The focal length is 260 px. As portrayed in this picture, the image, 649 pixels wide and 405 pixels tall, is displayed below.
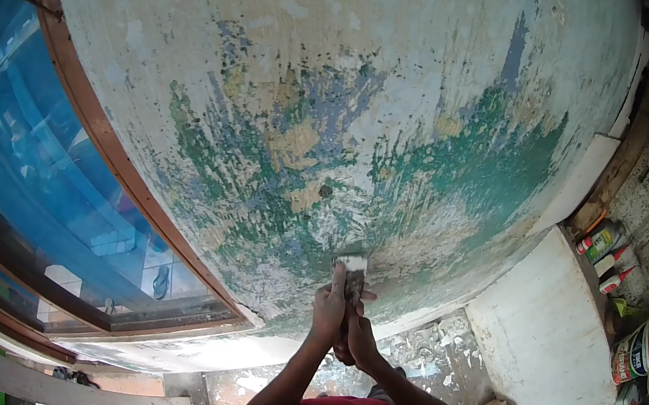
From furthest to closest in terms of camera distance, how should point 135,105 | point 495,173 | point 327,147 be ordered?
point 495,173 > point 327,147 > point 135,105

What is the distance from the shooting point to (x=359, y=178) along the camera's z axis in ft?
0.978

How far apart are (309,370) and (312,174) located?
298mm

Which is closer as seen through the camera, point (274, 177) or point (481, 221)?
point (274, 177)

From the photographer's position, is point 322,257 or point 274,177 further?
point 322,257

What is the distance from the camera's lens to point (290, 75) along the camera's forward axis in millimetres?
189

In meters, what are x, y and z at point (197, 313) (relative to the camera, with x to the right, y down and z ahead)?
(-0.340, 0.291, 0.595)

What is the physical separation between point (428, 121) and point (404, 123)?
3.1cm

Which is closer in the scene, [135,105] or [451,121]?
[135,105]

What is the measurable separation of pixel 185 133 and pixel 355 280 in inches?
13.06

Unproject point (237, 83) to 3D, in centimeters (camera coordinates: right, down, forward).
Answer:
(-6.6, -9.4, 18.1)

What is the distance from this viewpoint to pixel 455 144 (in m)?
0.290

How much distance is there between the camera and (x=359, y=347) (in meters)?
0.373

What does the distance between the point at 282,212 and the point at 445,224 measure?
29.8cm

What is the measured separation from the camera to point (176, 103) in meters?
0.174

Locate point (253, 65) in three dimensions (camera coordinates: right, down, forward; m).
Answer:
(-0.052, -0.105, 0.173)

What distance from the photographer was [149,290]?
1.565 m

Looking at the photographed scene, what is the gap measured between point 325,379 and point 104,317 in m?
1.141

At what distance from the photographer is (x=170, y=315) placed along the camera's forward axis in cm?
58.3

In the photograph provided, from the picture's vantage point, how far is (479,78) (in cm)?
22.1

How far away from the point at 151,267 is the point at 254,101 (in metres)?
2.100

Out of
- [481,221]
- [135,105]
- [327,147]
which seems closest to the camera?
[135,105]

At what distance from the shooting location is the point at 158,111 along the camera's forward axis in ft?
0.563
